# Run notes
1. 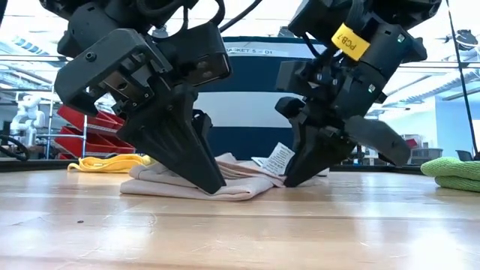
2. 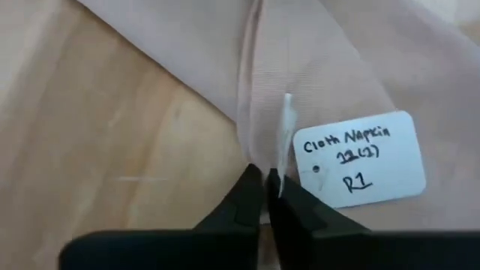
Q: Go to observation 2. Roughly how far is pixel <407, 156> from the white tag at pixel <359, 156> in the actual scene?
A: 2.2 centimetres.
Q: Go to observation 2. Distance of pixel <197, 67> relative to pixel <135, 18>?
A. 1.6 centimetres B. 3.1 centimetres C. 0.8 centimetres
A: B
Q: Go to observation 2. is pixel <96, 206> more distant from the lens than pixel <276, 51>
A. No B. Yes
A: A
